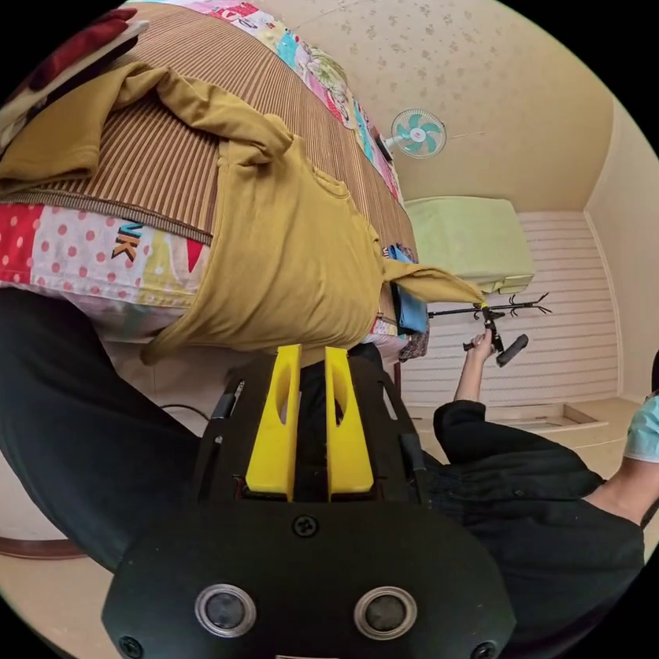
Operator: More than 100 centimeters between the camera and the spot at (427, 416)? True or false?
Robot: true
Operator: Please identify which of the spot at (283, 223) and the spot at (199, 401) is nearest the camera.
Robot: the spot at (283, 223)
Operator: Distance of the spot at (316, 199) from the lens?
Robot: 37 centimeters
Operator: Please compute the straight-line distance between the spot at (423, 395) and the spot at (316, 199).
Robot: 249 centimeters
